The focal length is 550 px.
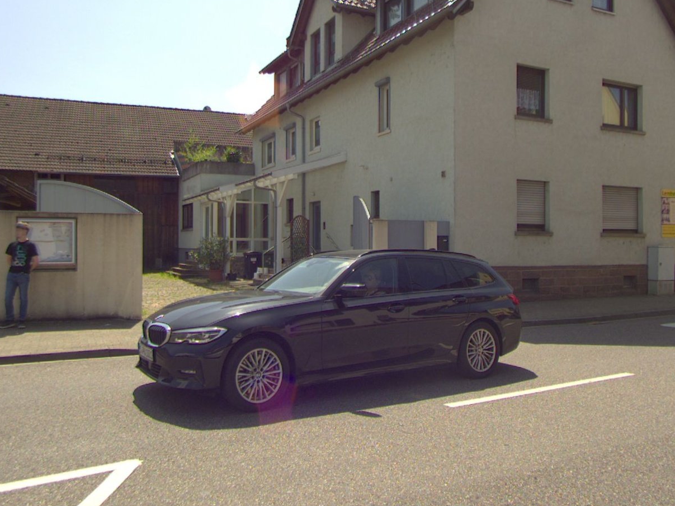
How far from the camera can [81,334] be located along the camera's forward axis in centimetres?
848

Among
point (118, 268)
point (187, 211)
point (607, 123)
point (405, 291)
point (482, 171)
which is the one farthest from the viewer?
point (187, 211)

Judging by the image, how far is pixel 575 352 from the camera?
8048 mm

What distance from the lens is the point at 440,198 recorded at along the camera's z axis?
556 inches

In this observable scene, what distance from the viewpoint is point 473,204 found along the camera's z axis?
14.2 metres

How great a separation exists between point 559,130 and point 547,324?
6.54m

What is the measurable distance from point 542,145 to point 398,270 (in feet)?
34.3

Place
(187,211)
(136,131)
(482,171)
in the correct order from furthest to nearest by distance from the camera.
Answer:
1. (136,131)
2. (187,211)
3. (482,171)

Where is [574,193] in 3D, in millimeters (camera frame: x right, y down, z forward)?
(6526, -1600, 15921)

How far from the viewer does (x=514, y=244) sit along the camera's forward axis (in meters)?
14.9

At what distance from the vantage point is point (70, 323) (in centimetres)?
960

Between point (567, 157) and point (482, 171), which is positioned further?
point (567, 157)

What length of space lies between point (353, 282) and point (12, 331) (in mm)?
5621

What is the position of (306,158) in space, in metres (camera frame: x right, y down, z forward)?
(-1.20, -3.43, 20.72)

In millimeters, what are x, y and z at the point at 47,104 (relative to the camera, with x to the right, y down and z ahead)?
(-17263, -8503, 31156)

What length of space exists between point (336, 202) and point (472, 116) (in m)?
5.99

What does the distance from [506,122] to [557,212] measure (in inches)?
113

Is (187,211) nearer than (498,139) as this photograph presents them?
No

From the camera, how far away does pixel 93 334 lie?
27.8 feet

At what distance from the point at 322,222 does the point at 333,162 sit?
2.14 m

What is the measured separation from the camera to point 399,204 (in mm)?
15614

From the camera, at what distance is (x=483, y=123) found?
14.3m
